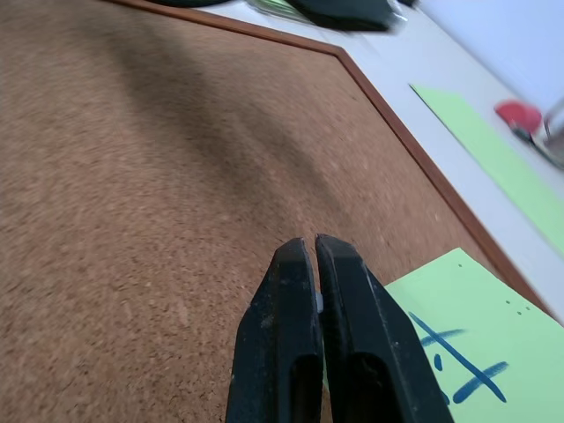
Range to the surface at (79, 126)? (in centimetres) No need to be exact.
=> 15 cm
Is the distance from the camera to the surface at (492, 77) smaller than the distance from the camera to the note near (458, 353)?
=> nope
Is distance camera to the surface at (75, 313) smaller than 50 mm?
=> nope
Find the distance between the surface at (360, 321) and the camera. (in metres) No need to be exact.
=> 0.07 m
